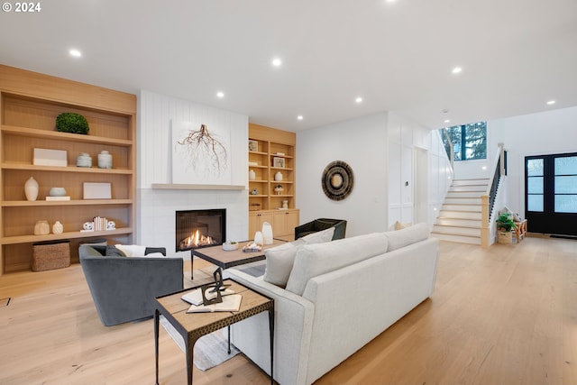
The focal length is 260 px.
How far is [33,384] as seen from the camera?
171 cm

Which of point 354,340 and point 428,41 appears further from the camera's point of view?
point 428,41

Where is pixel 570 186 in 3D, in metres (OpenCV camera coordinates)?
(7.49, -0.17, 6.92)

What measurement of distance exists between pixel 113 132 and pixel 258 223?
11.1 ft

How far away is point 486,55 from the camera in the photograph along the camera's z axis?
3.18 metres

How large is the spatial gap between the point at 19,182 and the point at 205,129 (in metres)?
2.86

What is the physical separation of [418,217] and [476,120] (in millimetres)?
2652

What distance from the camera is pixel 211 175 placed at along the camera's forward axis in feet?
16.3

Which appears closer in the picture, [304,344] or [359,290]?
[304,344]

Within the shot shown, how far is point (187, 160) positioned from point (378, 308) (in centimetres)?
390

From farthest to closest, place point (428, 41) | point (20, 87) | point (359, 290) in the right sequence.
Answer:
point (20, 87) > point (428, 41) > point (359, 290)

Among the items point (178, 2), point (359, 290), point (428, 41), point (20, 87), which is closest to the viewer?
point (359, 290)

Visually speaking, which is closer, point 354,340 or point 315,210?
point 354,340

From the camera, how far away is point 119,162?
4.69 metres

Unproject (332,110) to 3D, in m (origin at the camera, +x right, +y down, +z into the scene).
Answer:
(0.90, -1.68, 5.34)

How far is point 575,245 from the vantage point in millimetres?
5895

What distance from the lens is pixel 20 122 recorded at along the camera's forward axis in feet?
12.7

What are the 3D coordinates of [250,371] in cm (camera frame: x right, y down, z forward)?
(-27, 126, 184)

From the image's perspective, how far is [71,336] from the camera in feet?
7.44

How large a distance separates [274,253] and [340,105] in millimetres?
3994

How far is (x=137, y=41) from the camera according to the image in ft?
9.42

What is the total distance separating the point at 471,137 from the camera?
9109mm

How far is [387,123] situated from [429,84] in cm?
137
